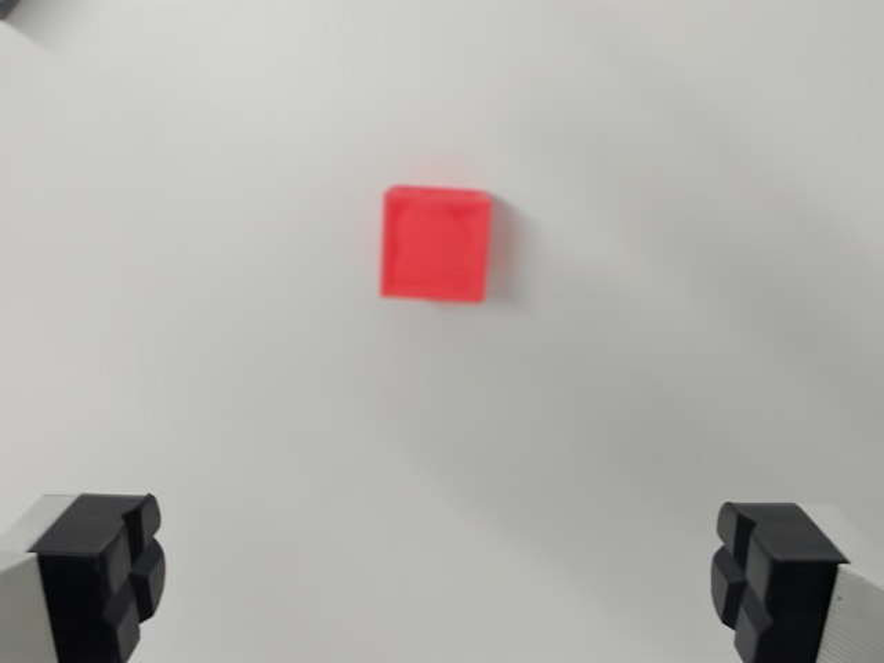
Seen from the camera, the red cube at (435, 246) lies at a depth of 35.8 cm.
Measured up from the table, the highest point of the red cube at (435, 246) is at 5.3 cm.
